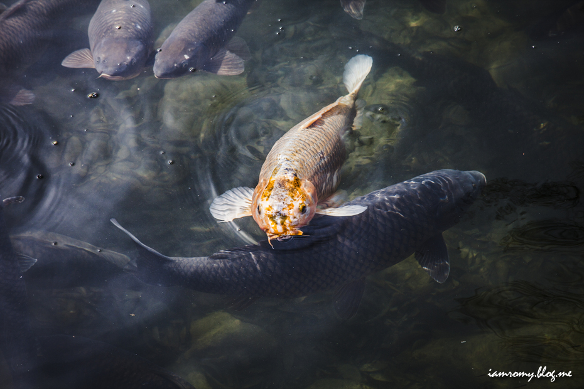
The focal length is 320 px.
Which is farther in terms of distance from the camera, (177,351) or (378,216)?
(177,351)

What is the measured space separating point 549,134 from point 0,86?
6555 millimetres

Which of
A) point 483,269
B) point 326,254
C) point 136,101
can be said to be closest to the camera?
point 326,254

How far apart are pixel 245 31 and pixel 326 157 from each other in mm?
2816

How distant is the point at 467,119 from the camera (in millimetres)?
3895

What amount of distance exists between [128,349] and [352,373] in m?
2.33

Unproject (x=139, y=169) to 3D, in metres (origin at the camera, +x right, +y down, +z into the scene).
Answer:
(-1.82, -0.30, 3.83)

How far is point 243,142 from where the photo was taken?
3693 mm

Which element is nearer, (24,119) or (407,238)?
(407,238)

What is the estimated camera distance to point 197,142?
384 centimetres

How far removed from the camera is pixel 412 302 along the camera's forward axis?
136 inches

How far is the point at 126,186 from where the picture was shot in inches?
148

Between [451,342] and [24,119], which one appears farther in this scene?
[24,119]

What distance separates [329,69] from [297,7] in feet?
4.26

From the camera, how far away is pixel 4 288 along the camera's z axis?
312 centimetres

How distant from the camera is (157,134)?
3.94m

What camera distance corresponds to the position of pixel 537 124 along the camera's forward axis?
3.63 meters

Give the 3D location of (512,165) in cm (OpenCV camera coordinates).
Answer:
(242, -31, 352)

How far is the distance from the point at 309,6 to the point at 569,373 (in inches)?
207

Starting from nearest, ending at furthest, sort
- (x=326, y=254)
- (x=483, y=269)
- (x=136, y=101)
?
(x=326, y=254)
(x=483, y=269)
(x=136, y=101)

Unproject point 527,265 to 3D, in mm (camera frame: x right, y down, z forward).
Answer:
(2362, 714, 3213)

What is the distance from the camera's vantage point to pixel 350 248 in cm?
284

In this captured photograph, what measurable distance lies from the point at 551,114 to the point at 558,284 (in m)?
1.97
